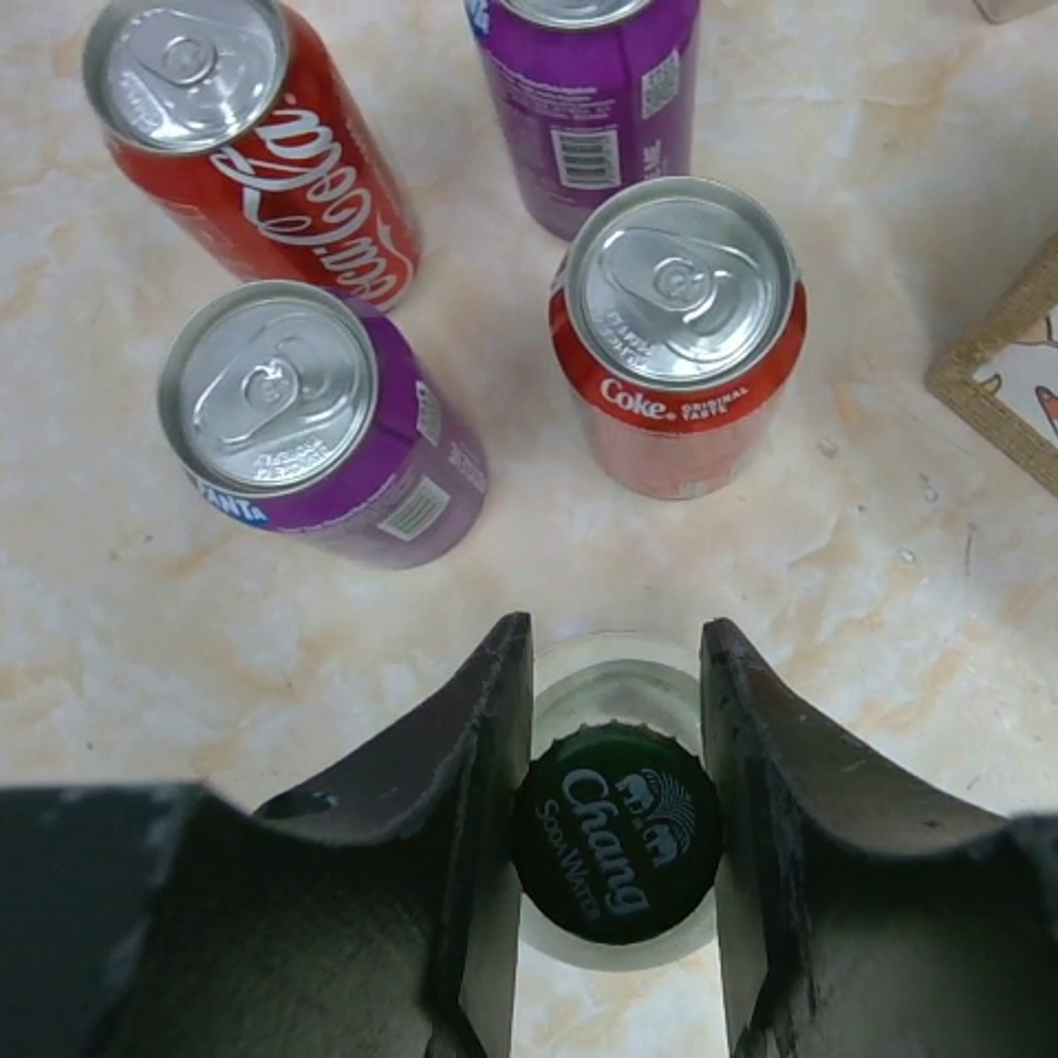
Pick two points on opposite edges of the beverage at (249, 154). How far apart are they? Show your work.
Actual size ~ 5.9 cm
Edge pixels: (159, 202), (352, 100)
Size in pixels = sqrt((352 - 159)**2 + (202 - 100)**2) = 218 px
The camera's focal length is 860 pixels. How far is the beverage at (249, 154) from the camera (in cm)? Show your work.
Depth = focal length * actual size / size in pixels = 860 * 5.9 / 218 = 23.3 cm
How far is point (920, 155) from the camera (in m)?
0.33
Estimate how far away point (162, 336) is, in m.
0.33
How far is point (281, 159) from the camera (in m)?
0.23
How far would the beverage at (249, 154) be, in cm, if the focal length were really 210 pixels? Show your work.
Depth = focal length * actual size / size in pixels = 210 * 5.9 / 218 = 5.7 cm
